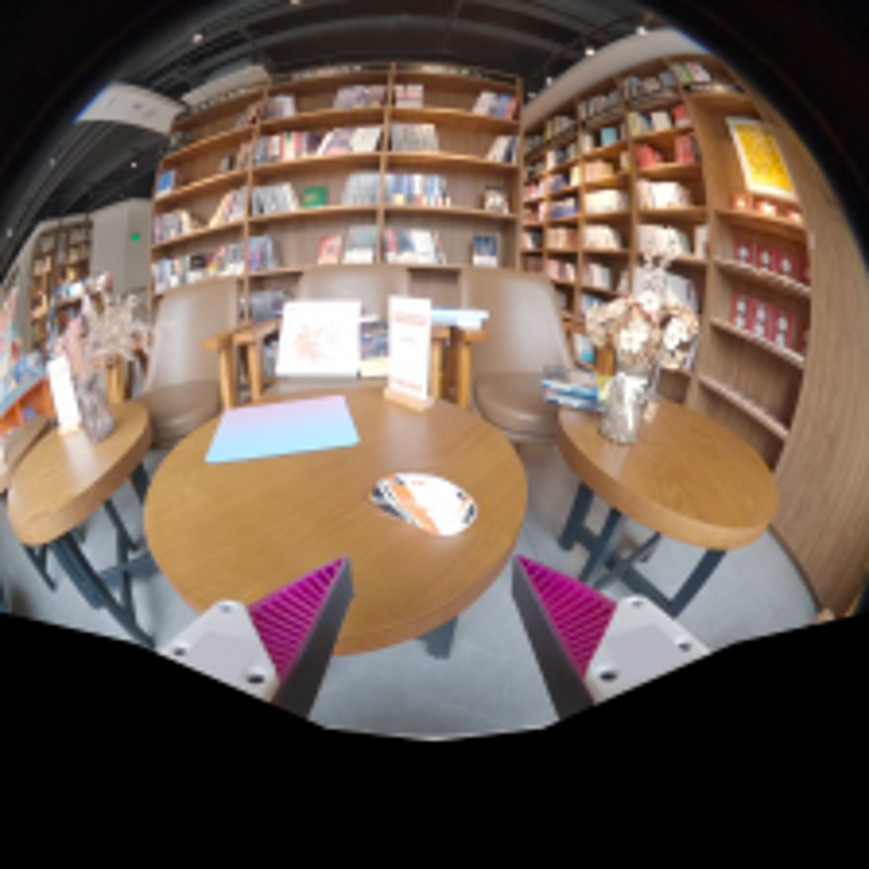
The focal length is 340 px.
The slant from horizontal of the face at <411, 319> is 89°.
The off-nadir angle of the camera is 61°.
